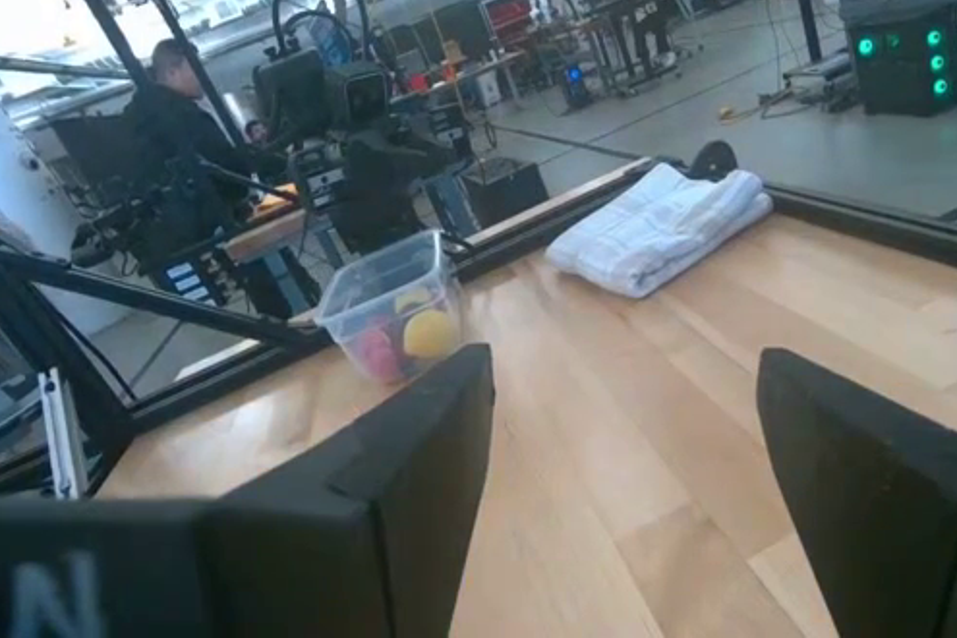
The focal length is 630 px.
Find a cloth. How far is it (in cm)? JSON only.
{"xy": [640, 240], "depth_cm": 57.6}
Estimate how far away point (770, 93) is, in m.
4.308
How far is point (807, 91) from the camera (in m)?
3.953
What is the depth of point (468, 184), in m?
2.834
